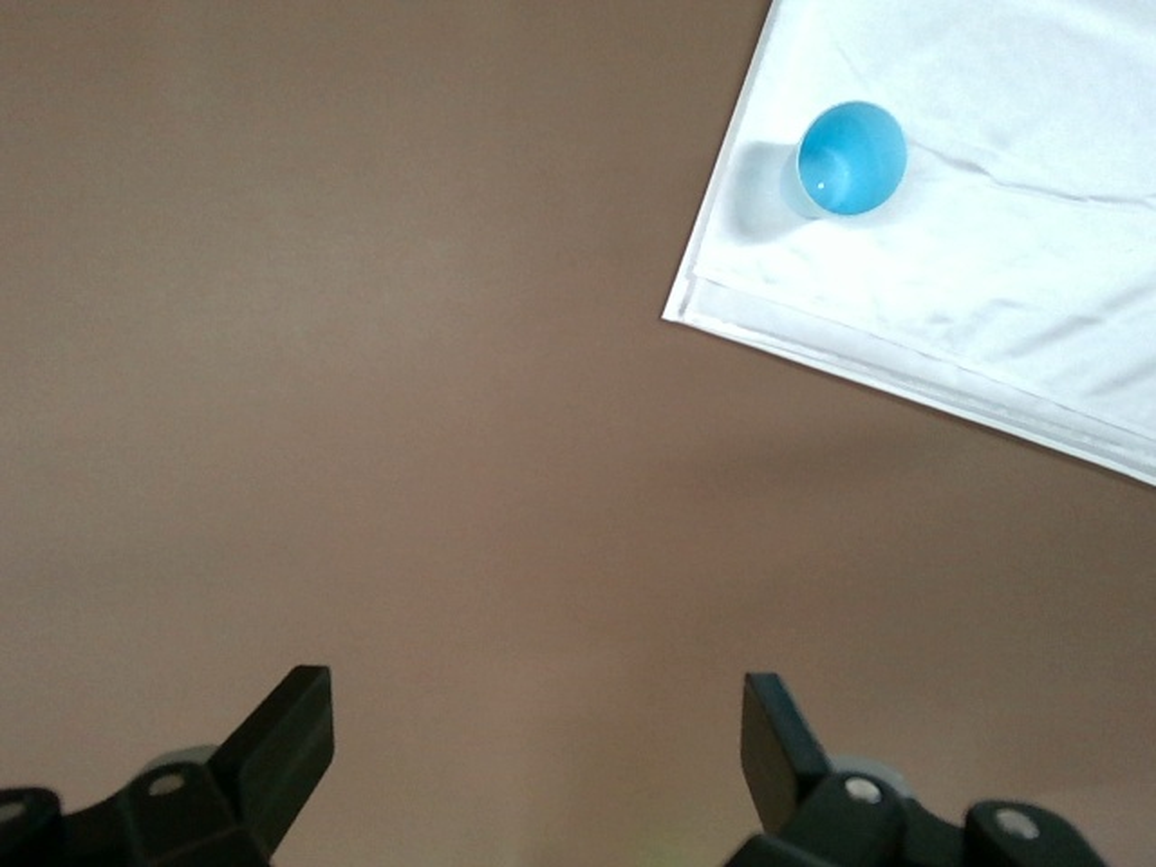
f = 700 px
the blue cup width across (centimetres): 8
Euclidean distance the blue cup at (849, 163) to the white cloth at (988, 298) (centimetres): 17
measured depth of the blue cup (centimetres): 52
